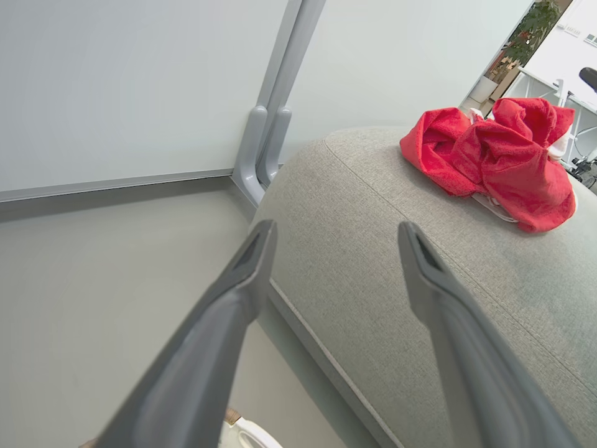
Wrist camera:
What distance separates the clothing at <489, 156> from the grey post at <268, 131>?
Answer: approx. 490mm
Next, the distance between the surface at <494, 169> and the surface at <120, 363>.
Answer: approx. 526mm
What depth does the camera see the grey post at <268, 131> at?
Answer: approx. 693mm
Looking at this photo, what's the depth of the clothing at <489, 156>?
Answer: approx. 311mm
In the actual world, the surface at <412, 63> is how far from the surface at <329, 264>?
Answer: approx. 741mm
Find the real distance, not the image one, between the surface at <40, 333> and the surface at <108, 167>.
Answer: approx. 265mm
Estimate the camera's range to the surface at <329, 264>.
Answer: approx. 377mm
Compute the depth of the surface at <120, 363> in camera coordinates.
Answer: approx. 428mm
